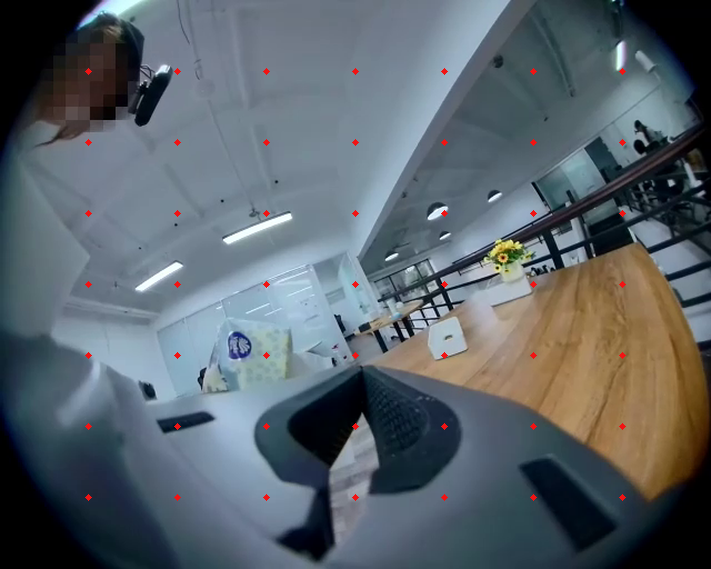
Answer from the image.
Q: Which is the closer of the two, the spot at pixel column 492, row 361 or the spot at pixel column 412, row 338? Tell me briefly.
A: Should be the spot at pixel column 492, row 361.
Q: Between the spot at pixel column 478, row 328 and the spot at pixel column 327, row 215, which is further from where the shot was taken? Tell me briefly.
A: The spot at pixel column 327, row 215 is the more distant one.
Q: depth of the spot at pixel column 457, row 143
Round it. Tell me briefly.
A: I'd estimate 307 cm.
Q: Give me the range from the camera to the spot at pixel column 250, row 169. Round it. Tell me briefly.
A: 218 cm.
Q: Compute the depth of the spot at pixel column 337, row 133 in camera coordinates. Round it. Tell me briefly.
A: Roughly 225 cm.
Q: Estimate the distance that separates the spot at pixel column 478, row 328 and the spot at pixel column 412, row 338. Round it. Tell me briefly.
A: It comes to 37 cm.
